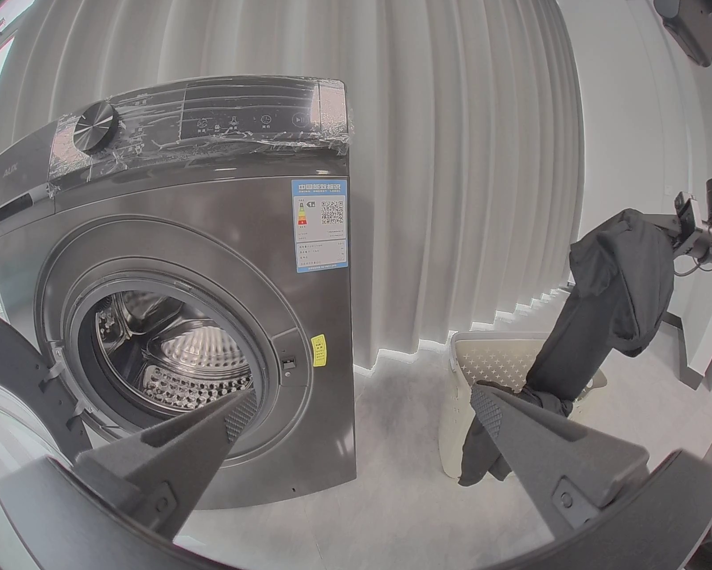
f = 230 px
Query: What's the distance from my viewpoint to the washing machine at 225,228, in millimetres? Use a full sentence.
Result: The estimated depth of the washing machine at 225,228 from the camera is 228 millimetres.
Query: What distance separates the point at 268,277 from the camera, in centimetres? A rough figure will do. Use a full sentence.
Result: The distance from the camera to the point at 268,277 is 27 centimetres.
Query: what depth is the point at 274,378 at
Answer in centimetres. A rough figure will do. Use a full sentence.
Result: Seen from the camera, the point at 274,378 lies at a depth of 32 centimetres.
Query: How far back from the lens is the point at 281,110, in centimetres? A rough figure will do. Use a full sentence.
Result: The distance from the camera to the point at 281,110 is 20 centimetres.
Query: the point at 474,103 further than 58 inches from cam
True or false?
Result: false
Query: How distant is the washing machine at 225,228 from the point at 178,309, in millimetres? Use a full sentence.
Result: Between the point at 178,309 and the washing machine at 225,228, the distance is 416 millimetres.
